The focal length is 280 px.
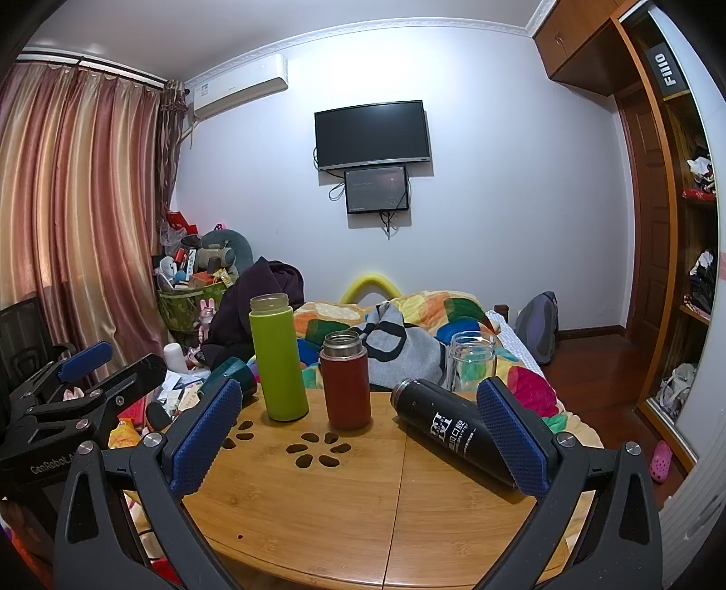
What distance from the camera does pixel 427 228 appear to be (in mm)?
1762

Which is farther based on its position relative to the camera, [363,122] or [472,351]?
[363,122]

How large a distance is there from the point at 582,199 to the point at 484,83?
109.5 centimetres

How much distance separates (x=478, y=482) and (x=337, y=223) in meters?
1.803

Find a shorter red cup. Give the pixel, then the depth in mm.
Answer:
(344, 381), 337 mm

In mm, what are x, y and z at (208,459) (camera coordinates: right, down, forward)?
(-51, 55, 76)

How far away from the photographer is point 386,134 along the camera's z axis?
1.575 m

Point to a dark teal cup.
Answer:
[233, 376]

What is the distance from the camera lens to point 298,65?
156.1cm

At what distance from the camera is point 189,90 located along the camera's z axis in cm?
168.6

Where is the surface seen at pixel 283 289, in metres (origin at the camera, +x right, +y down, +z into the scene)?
(-0.310, -0.053, 1.169)

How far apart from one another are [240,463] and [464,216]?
1814mm

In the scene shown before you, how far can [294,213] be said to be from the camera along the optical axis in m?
1.892

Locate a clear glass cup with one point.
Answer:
(472, 358)

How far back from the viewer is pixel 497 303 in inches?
70.57

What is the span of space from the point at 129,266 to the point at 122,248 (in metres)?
0.147

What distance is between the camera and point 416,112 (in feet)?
4.916

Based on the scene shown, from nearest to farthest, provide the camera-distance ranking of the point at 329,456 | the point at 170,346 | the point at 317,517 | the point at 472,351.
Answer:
the point at 317,517
the point at 329,456
the point at 472,351
the point at 170,346

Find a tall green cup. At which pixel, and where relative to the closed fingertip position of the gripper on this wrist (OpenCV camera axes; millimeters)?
(277, 358), offset (-107, 39, 233)

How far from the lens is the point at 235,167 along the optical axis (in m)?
1.871

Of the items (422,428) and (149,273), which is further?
(149,273)

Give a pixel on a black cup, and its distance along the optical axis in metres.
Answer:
(454, 428), 0.265 metres

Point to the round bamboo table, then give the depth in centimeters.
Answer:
(363,508), 21.8 centimeters
